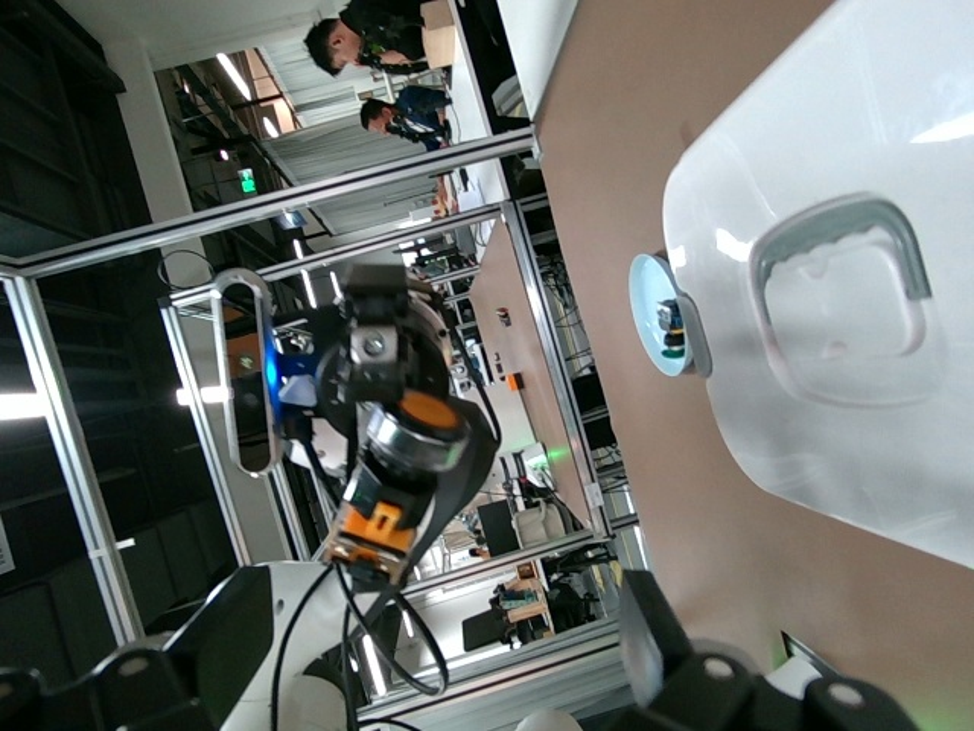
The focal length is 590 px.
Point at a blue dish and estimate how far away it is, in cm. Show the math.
Location: (650, 274)
Edge pixels: (643, 255), (671, 375)
Span in pixels = √((671 − 643)² + (375 − 255)²) = 123 px
Real span ≈ 18.7 cm
Depth = focal length × real span / span in pixels = 590 × 18.7 / 123 = 89.7 cm
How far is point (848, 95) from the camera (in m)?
0.236
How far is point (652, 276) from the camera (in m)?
0.879
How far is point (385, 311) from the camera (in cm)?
32.8
